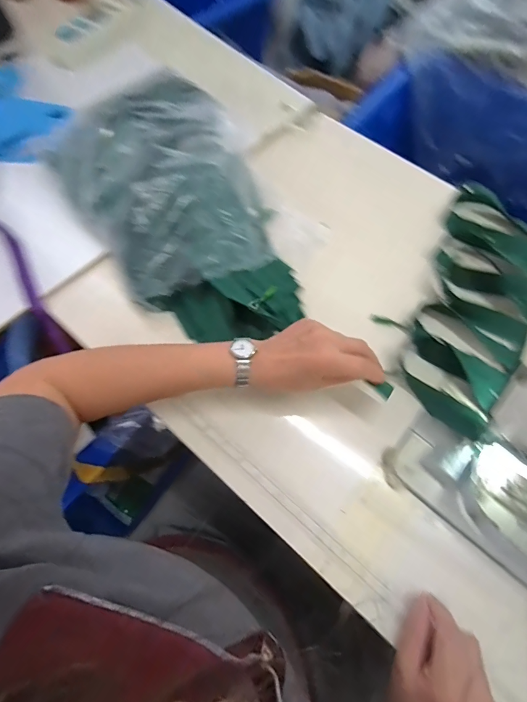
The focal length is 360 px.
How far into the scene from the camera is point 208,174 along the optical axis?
444 mm

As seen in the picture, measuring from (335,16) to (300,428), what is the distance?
4.255ft

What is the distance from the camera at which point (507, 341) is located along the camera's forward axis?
43.7 cm

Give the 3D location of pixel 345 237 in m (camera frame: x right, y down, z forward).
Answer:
(0.115, -0.159, 0.501)

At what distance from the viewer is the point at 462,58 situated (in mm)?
798

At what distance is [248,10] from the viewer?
38.90 inches

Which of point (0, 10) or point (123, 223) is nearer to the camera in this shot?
point (123, 223)

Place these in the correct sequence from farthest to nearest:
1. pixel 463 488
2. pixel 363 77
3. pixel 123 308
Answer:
pixel 363 77
pixel 123 308
pixel 463 488

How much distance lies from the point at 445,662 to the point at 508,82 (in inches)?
40.85

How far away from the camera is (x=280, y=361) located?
0.340 metres

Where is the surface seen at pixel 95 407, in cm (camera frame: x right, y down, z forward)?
(-15.9, 5.3, 34.0)

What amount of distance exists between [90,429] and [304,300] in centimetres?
45.0

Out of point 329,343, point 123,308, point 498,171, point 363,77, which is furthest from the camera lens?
point 363,77

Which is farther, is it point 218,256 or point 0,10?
point 0,10

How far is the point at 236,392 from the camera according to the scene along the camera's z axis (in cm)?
41.2

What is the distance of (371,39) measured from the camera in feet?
3.566

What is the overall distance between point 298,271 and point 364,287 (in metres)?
0.088

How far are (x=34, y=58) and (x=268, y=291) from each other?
586 millimetres

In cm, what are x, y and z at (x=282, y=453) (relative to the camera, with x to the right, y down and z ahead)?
(2.1, 11.2, 39.1)

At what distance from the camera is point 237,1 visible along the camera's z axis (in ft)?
3.172

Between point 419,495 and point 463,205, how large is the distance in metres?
0.389

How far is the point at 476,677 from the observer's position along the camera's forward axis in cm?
28.1

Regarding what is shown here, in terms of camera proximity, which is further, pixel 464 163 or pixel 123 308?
pixel 464 163
